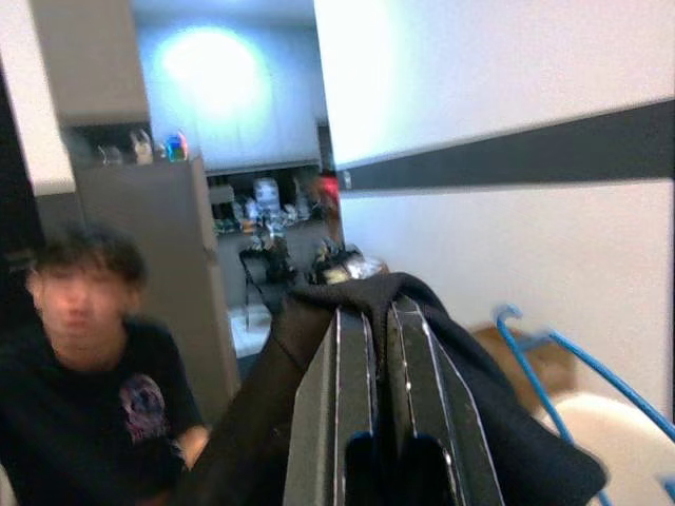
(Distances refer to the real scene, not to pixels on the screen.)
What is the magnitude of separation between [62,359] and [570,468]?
0.865 meters

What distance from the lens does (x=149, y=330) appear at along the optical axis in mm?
862

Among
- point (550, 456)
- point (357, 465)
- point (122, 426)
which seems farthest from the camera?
point (122, 426)

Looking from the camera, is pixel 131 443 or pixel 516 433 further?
pixel 131 443

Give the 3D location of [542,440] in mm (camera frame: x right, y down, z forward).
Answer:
(46, 42, 96)

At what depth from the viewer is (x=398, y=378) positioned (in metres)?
0.076

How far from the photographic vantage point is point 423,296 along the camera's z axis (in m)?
0.119

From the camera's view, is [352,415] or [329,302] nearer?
[352,415]

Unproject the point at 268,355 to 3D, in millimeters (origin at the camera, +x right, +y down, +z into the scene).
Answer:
(-19, 27, 113)

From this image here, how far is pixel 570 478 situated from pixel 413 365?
0.160 feet

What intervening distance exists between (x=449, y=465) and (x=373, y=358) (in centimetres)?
2.3

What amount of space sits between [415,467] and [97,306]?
75.1 centimetres

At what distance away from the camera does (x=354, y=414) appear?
0.066m

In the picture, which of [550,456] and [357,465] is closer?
[357,465]

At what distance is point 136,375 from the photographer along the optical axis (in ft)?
2.729

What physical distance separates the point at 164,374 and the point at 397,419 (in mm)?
901

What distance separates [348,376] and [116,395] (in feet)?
2.908

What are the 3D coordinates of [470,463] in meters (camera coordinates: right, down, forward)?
(0.019, 0.030, 0.061)

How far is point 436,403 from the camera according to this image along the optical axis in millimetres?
68

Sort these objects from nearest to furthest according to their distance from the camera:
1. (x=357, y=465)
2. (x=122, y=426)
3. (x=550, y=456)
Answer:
(x=357, y=465)
(x=550, y=456)
(x=122, y=426)

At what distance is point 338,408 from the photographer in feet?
0.221

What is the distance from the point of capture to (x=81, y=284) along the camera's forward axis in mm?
676

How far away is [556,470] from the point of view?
9.1cm
